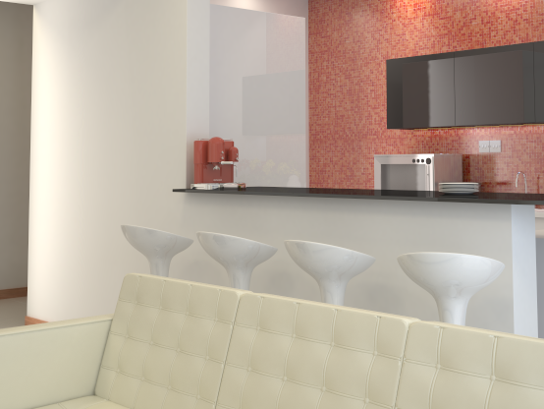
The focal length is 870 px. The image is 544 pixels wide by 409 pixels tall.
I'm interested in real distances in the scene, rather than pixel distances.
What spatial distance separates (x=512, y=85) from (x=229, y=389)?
15.7ft

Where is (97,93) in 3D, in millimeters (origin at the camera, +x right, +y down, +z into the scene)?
(-1343, -853, 6728)

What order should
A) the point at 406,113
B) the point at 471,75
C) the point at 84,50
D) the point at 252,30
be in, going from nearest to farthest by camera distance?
the point at 252,30 < the point at 84,50 < the point at 471,75 < the point at 406,113

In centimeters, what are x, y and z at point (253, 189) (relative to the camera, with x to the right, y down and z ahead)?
(-11, -10, 560)

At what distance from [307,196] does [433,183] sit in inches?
121

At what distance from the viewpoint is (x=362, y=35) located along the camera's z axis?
8806 mm

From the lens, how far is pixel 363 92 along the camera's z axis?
8.83m

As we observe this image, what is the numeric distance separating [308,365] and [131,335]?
1.04 metres

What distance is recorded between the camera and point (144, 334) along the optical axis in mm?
3528

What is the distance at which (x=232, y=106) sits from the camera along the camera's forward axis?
6.30 meters

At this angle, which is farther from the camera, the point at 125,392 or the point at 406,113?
the point at 406,113

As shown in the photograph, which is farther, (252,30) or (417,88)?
(417,88)

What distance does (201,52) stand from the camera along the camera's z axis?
19.3 feet

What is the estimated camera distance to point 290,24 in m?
6.63

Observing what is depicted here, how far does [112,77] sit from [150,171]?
888 millimetres

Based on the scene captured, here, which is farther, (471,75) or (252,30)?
(471,75)

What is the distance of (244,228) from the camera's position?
5397 mm

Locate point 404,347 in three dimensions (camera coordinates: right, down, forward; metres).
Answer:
(0.38, 0.41, 2.55)

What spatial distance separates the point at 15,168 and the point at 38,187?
1.95 meters

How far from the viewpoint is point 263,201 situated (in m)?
5.25

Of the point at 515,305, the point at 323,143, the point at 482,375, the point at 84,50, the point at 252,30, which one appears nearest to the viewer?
the point at 482,375

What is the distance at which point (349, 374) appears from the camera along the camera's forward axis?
2.68 meters

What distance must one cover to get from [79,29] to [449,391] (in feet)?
17.5
